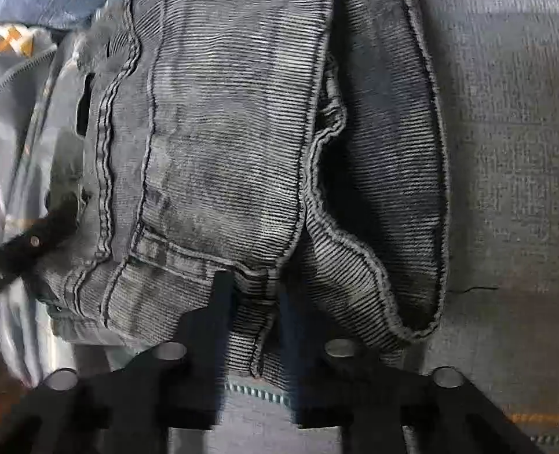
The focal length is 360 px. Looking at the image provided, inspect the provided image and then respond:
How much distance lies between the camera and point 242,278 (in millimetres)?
123

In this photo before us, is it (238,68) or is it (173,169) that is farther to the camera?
(173,169)

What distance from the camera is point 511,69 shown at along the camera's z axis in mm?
104

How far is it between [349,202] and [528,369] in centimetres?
9.1

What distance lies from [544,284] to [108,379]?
0.438ft

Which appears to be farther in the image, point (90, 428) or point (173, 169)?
point (173, 169)

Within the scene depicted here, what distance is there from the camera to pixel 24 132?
0.353m

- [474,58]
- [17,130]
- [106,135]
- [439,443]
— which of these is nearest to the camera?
[439,443]

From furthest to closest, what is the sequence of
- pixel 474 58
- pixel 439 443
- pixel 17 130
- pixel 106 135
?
1. pixel 17 130
2. pixel 106 135
3. pixel 474 58
4. pixel 439 443

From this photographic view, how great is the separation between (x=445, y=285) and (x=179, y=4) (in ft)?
0.466

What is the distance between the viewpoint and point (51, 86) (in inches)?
14.09

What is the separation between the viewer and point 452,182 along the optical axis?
0.384 ft

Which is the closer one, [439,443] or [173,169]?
[439,443]

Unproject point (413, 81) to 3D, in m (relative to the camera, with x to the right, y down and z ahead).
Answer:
(0.042, -0.044, 0.098)

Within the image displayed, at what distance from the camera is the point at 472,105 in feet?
0.369

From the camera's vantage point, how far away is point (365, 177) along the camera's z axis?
10.6cm

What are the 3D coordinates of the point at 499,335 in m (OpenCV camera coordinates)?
(0.078, 0.040, 0.105)

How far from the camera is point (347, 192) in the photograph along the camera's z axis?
10.9cm

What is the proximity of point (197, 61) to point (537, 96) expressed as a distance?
13.0 cm

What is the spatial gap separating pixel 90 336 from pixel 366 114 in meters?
0.176

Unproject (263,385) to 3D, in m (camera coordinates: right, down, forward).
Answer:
(-0.006, 0.076, 0.158)

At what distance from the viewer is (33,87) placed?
14.20 inches

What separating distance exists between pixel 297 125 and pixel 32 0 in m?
0.452
